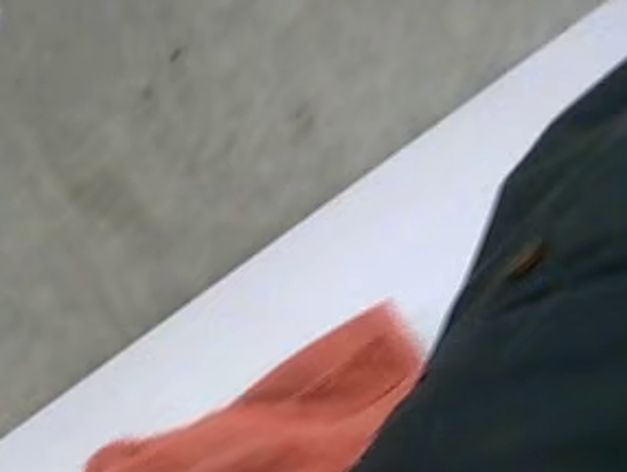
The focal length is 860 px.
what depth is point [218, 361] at About 0.547 m.
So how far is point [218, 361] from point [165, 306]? About 0.123 m.
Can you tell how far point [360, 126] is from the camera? About 0.749 m.
